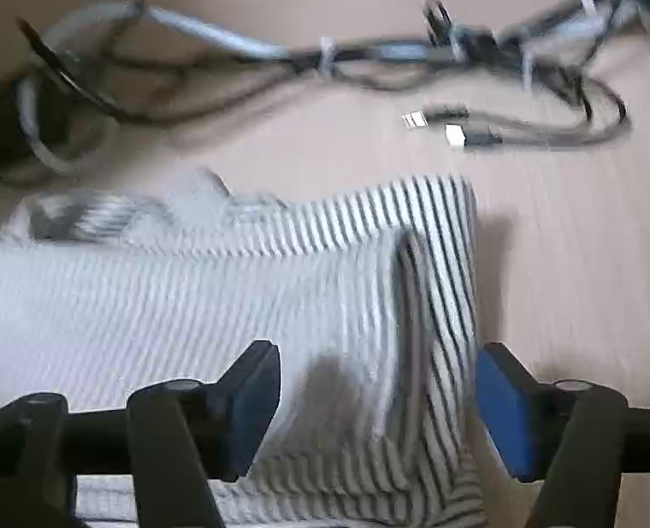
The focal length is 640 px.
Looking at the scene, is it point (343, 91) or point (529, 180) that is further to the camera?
point (343, 91)

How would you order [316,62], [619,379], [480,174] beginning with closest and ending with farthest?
[619,379]
[480,174]
[316,62]

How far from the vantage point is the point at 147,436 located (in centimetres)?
8.1

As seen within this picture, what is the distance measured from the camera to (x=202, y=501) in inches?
2.65

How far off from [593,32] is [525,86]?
5.4 centimetres

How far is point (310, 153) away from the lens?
323 millimetres

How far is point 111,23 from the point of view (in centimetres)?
33.0

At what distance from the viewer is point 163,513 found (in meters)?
0.065

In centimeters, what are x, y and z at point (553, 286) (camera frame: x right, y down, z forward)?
(8.2, 0.9, 21.9)

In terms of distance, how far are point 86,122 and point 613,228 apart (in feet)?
1.010

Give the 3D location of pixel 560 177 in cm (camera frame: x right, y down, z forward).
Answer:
(10.2, -3.7, 26.4)

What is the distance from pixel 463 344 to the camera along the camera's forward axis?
16.0 centimetres

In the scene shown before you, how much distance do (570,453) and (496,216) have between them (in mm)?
191

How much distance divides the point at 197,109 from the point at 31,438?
0.329 metres

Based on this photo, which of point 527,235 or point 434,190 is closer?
point 434,190

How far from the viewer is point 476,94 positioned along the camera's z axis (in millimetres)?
326

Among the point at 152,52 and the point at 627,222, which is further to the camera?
the point at 152,52

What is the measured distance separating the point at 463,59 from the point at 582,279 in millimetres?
170

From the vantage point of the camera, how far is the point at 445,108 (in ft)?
1.054

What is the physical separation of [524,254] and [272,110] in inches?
7.43

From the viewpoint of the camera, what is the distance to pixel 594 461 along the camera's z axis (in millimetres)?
72

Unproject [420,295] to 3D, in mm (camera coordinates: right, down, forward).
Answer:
(25, 8, 166)

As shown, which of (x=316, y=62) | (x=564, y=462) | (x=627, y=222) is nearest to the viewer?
(x=564, y=462)
